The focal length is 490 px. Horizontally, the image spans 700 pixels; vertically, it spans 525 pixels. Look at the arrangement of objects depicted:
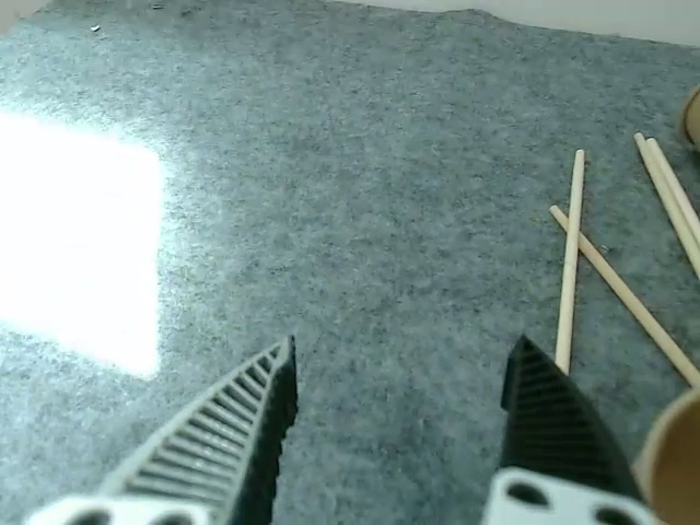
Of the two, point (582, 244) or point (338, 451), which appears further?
point (582, 244)

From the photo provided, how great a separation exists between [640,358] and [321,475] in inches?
5.46

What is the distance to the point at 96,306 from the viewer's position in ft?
0.718

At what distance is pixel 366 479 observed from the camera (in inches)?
6.96

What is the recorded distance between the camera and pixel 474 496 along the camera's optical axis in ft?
0.571

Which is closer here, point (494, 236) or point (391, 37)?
point (494, 236)

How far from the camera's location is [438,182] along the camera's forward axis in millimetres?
265

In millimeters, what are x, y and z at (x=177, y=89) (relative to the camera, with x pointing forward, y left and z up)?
(313, 107, 111)

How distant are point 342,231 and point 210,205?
7.1 cm

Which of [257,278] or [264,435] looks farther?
[257,278]

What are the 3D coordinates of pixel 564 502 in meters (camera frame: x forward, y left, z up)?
(0.071, -0.031, -0.034)

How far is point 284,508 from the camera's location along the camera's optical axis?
0.171 meters

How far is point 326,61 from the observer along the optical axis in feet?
1.094

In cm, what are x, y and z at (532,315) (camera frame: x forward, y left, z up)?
(21.7, -8.1, -2.2)

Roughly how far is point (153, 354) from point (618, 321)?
19.9 centimetres

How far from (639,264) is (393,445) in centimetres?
14.7

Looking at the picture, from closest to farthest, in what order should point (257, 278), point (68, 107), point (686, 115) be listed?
point (257, 278) → point (686, 115) → point (68, 107)

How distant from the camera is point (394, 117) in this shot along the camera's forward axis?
29.8cm

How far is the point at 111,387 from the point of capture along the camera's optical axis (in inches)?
7.74

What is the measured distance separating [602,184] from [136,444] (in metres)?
0.254

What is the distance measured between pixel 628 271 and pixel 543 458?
181mm

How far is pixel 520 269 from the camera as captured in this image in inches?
9.10

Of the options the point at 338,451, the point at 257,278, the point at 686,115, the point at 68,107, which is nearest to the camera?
the point at 338,451
